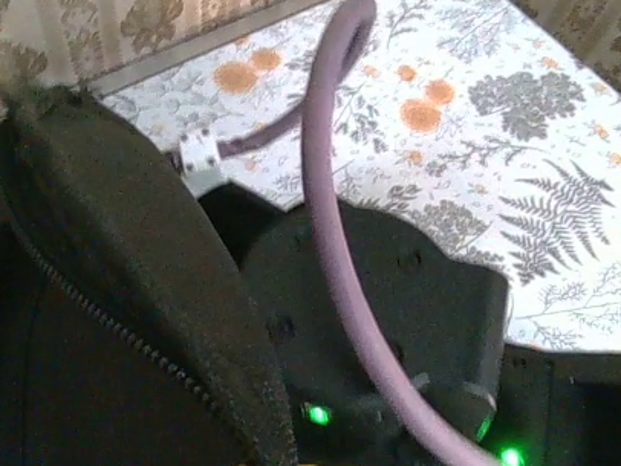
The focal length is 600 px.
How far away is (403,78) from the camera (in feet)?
2.019

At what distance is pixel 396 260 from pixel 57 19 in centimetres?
45.7

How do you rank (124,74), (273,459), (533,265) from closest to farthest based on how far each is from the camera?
(273,459)
(533,265)
(124,74)

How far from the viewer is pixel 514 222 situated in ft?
1.792

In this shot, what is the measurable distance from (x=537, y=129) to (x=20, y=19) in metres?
0.481

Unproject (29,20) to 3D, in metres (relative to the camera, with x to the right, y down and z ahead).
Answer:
(-0.228, -0.173, 0.480)

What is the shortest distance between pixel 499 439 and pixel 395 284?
0.291 ft

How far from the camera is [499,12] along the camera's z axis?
697mm

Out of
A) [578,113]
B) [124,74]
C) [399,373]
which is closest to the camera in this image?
[399,373]

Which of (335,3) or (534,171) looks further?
(335,3)

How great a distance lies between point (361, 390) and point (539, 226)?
0.459 m

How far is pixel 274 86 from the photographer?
581 mm

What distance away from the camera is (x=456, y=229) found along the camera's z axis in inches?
20.85

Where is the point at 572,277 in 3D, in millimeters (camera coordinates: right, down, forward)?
(225, 39, 526)

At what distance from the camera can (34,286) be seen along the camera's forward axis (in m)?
0.243

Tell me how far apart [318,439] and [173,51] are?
1.696 ft

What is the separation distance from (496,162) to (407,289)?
0.466m

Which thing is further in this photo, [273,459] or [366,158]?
[366,158]

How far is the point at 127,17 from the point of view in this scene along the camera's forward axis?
0.546 meters

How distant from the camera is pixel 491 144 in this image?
59.0 centimetres

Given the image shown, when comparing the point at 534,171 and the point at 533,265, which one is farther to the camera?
the point at 534,171

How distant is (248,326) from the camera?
86 millimetres

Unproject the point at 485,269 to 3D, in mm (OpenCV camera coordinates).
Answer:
(42, 9, 147)
